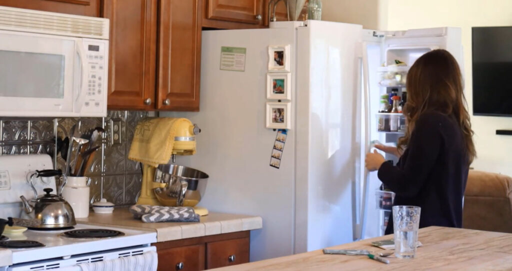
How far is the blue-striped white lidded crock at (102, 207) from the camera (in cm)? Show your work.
Endpoints: (92, 205), (114, 205)
Physical size ≈ 11.3 cm
Apparent size = 114 - 92 = 22 px
Focal length ≈ 680 px
Distance from the camera = focal length * physical size / apparent size = 680 * 11.3 / 22 = 349.3 cm
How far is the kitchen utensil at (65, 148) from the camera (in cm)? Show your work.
Endpoints: (67, 136), (64, 159)
Physical size ≈ 11.5 cm
Apparent size = sqrt((67 - 64)^2 + (159 - 136)^2) = 23 px
Distance from the camera = focal length * physical size / apparent size = 680 * 11.5 / 23 = 340.0 cm
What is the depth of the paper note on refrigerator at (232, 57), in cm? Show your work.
Endpoints: (219, 58), (245, 58)
Physical size ≈ 13.4 cm
Apparent size = 245 - 219 = 26 px
Distance from the camera = focal length * physical size / apparent size = 680 * 13.4 / 26 = 350.5 cm
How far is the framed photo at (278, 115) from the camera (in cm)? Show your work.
Endpoints: (278, 102), (278, 129)
Physical size ≈ 13.4 cm
Apparent size = 129 - 102 = 27 px
Distance from the camera = focal length * physical size / apparent size = 680 * 13.4 / 27 = 337.5 cm
